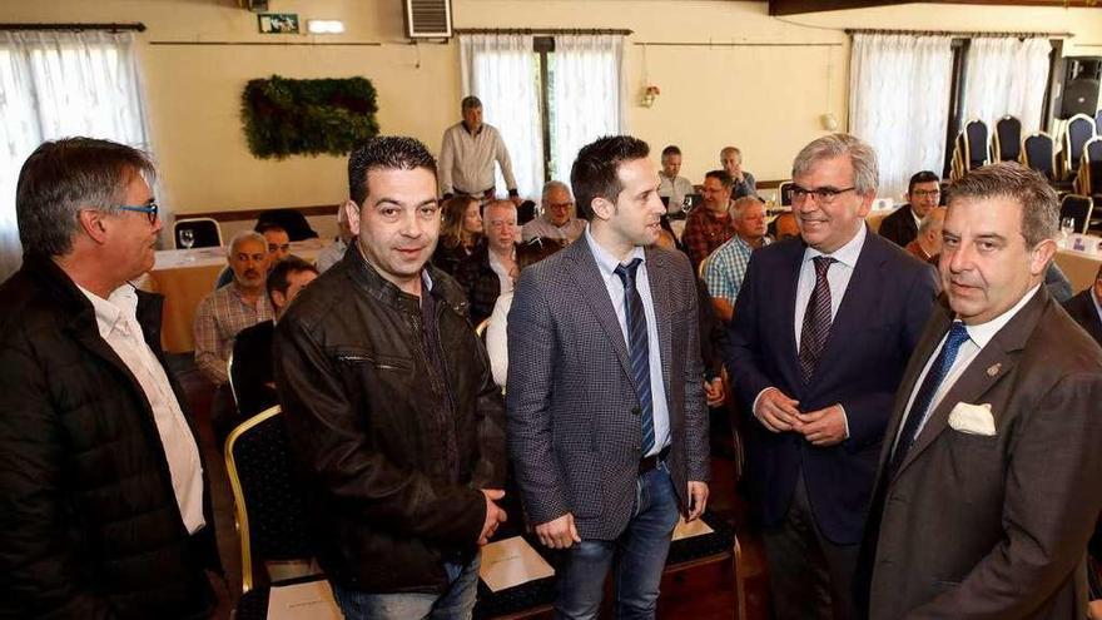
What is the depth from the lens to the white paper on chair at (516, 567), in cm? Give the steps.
Opposite edges: (480, 578), (545, 559)
Actual size across the line of sight ≈ 21.7 cm
Size in pixels = √((545 - 480)² + (578 - 559)²) = 68 px
Focal length ≈ 770 px
Depth = focal length × actual size / size in pixels = 770 × 21.7 / 68 = 245.7 cm
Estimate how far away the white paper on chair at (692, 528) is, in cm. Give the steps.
Opposite edges: (672, 537), (713, 529)
Actual size across the line of sight ≈ 14.0 cm
Size in pixels = √((713 - 672)² + (537 - 529)²) = 42 px
Depth = focal length × actual size / size in pixels = 770 × 14.0 / 42 = 256.7 cm
